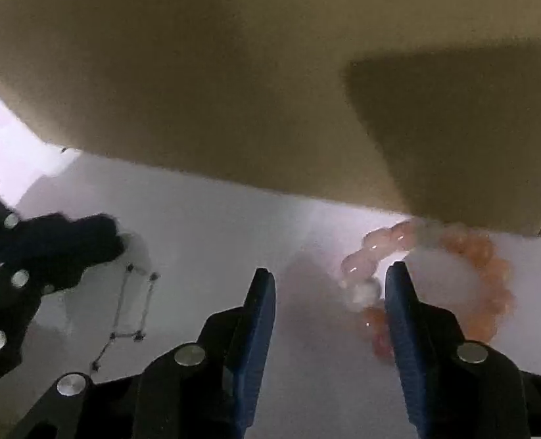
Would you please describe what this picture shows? A dark two-fingered gripper reaches over a pale surface towards a loop of pinkish-orange beads, with a large brown cardboard-like object behind it and another dark mechanical part at the left edge.
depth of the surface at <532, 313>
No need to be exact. Approximately 0.11 meters.
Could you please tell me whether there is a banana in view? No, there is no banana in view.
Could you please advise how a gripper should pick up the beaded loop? Pinch one side of the loop gently and lift it slowly so that the beads aren't pulled apart.
